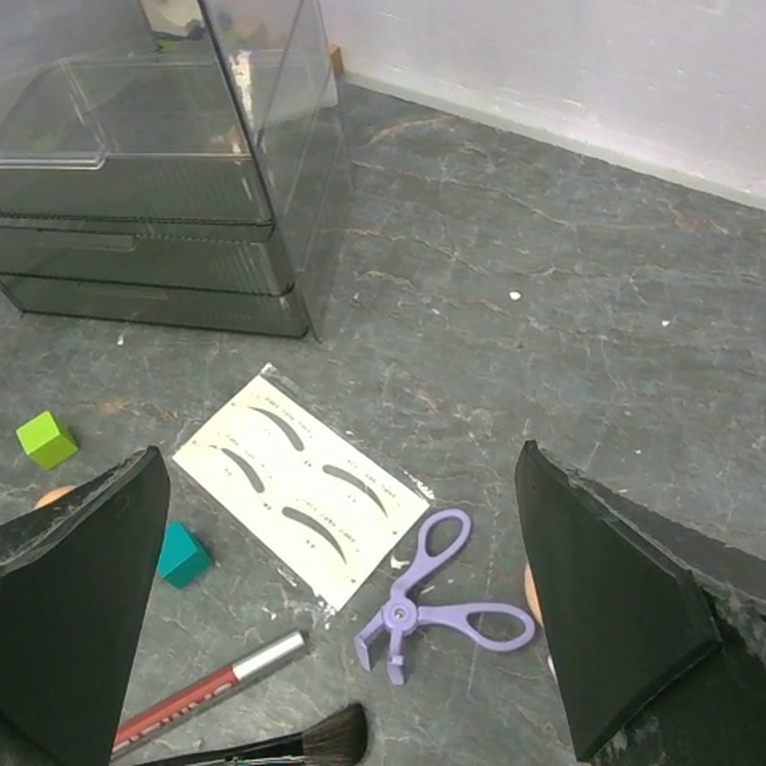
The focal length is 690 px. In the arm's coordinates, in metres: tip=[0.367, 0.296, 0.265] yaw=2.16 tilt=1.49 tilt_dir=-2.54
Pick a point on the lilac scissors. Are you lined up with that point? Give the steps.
Lilac scissors: at (399, 615)
Going straight down, the gripper lands at: (417, 689)
Gap right in the picture ≈ -0.006 m
Gap up in the picture ≈ 0.033 m
Picture right, in the arm's axes = (cos(yaw), sin(yaw)) = (cos(2.16), sin(2.16)) = (-0.556, 0.831)
Picture up, in the arm's axes = (-sin(yaw), cos(yaw)) = (-0.831, -0.556)
Move = gap right × picture right + gap up × picture up = -0.006 × (-0.556, 0.831) + 0.033 × (-0.831, -0.556) = (-0.024, -0.023) m
Target = tip + move = (0.367, 0.296) + (-0.024, -0.023) = (0.343, 0.273) m
Length of the move = √((-0.024)² + (-0.023)²) = 0.033 m
Lined up (within 0.02 m)? 0.033 ≥ 0.02, so no
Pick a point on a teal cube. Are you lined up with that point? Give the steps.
Teal cube: at (184, 559)
Going straight down, the gripper lands at: (417, 689)
Gap right in the picture ≈ -0.125 m
Gap up in the picture ≈ 0.067 m
Picture right, in the arm's axes = (cos(yaw), sin(yaw)) = (cos(2.16), sin(2.16)) = (-0.556, 0.831)
Picture up, in the arm's axes = (-sin(yaw), cos(yaw)) = (-0.831, -0.556)
Move = gap right × picture right + gap up × picture up = -0.125 × (-0.556, 0.831) + 0.067 × (-0.831, -0.556) = (0.014, -0.141) m
Target = tip + move = (0.367, 0.296) + (0.014, -0.141) = (0.381, 0.155) m
Length of the move = √(0.014² + (-0.141)²) = 0.142 m
Lined up (within 0.02 m)? 0.142 ≥ 0.02, so no
